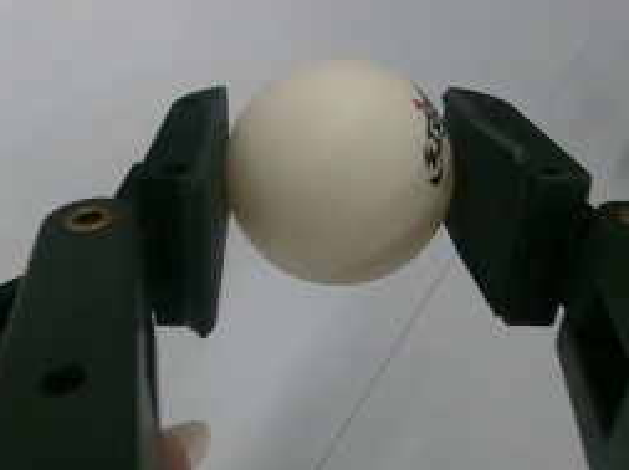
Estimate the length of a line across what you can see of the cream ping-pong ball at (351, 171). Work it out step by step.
Actual size ~ 4.1 cm
Endpoints: (227, 171), (451, 171)
Apparent size = 451 - 227 = 224 px
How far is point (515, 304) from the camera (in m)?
0.087
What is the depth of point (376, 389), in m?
0.207
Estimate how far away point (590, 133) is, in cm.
31.6
